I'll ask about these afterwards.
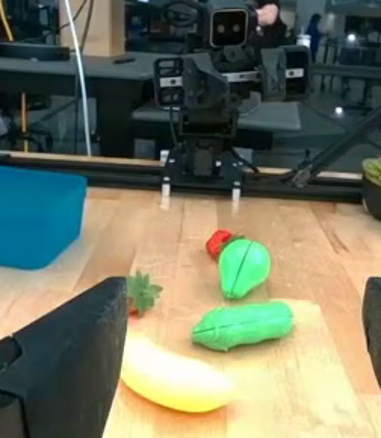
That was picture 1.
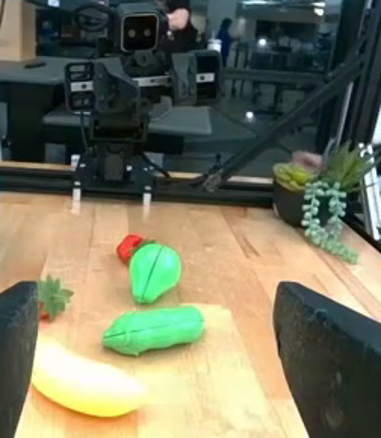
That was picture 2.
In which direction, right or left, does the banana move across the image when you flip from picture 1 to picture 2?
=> left
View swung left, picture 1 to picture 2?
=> no
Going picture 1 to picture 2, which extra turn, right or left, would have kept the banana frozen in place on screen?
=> left
